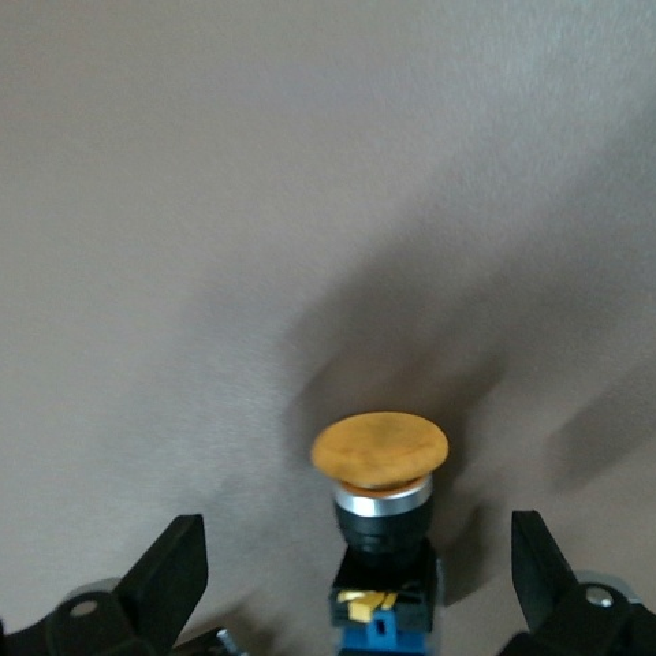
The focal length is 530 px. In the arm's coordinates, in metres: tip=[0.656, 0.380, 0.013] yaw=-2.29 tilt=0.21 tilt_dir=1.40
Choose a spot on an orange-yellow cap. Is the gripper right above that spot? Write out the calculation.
Orange-yellow cap: pixel (377, 450)
Spot straight below the gripper: (359, 522)
Gap right in the image ≈ 0.007 m
Gap up in the image ≈ 0.026 m
Image right, in the arm's axes = (cos(yaw), sin(yaw)) = (cos(-2.29), sin(-2.29)) = (-0.659, -0.752)
Image up, in the arm's axes = (-sin(yaw), cos(yaw)) = (0.752, -0.659)
Move = gap right × image right + gap up × image up = 0.007 × (-0.659, -0.752) + 0.026 × (0.752, -0.659) = (0.015, -0.022) m
New position = tip + move = (0.656, 0.380) + (0.015, -0.022) = (0.671, 0.358) m
Length of the move = √(0.015² + (-0.022)²) = 0.027 m
Lined up (within 0.02 m)? 0.027 ≥ 0.02, so no
